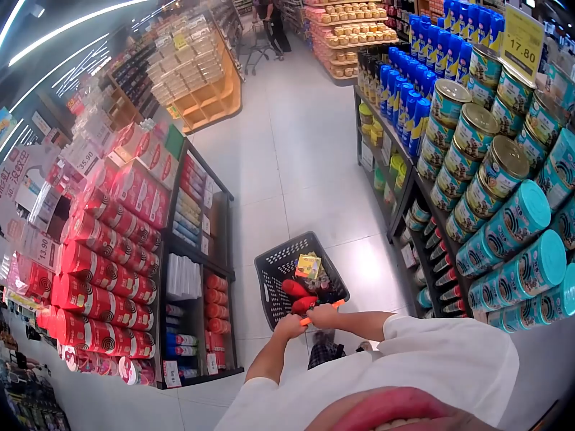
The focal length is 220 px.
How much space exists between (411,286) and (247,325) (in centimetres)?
120.5

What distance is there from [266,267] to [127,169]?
0.95 m

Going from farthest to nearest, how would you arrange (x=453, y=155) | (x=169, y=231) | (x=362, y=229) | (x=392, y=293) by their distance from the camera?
(x=362, y=229) > (x=392, y=293) > (x=169, y=231) > (x=453, y=155)

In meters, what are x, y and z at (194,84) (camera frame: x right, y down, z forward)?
(-1.178, -1.646, 2.277)

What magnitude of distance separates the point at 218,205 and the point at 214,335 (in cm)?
104.5

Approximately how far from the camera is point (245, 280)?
1660mm

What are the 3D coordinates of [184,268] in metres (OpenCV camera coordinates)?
(-0.568, 0.301, 1.113)

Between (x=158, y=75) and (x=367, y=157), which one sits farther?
(x=158, y=75)

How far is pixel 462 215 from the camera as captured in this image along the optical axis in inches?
22.12

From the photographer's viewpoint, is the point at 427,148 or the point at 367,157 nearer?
the point at 427,148

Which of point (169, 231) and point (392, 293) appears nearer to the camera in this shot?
point (169, 231)

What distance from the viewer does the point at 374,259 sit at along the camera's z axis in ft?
4.98

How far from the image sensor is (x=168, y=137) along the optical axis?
1217mm

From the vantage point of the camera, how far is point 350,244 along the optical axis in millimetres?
1626

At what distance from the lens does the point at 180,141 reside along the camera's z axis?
1.33 m

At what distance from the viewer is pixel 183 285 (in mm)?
1080

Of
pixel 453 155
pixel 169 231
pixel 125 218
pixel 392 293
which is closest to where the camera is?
pixel 453 155

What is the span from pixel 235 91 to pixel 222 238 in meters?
2.27

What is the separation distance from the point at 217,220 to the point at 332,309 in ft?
4.46

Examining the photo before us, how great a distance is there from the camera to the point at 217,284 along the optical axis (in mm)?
1423

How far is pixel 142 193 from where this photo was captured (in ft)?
3.12

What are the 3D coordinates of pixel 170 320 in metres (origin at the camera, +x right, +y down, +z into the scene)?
(-0.676, 0.627, 1.064)

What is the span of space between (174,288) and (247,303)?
72.7cm
